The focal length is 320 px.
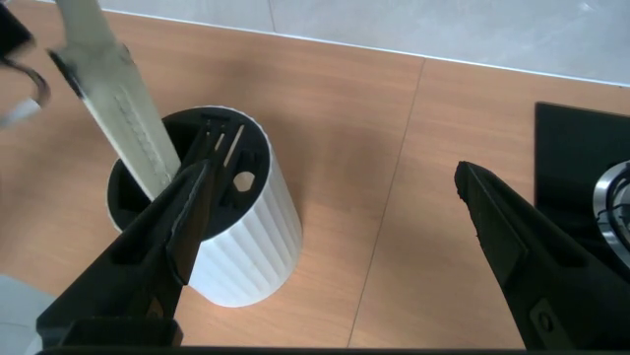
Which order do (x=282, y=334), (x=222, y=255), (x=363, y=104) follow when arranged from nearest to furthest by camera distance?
1. (x=222, y=255)
2. (x=282, y=334)
3. (x=363, y=104)

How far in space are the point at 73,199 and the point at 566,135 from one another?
31.14 inches

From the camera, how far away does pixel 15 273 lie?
0.459m

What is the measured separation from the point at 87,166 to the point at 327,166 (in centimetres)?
41.4

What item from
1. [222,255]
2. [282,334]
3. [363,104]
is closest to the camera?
[222,255]

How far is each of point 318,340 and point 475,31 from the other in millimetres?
553

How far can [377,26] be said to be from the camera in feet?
1.985

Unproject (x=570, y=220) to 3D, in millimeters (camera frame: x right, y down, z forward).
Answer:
(347, 61, 430)

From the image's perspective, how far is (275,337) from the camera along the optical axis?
0.386 meters

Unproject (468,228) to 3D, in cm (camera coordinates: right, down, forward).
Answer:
(21.2, 7.2, 43.9)

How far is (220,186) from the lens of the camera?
0.267m

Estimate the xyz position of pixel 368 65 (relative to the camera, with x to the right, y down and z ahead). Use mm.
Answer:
(107, -210, 620)

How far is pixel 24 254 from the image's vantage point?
0.473 m

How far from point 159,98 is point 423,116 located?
49.8cm

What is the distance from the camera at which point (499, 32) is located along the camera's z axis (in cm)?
54.8

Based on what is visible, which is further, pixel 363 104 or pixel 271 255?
pixel 363 104

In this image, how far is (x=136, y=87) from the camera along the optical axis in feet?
0.812

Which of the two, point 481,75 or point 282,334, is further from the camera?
point 481,75

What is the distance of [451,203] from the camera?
463 mm

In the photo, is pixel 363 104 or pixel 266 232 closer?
pixel 266 232

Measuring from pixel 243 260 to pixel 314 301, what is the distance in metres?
0.149

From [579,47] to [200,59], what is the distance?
0.704 meters

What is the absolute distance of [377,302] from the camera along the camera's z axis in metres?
0.399
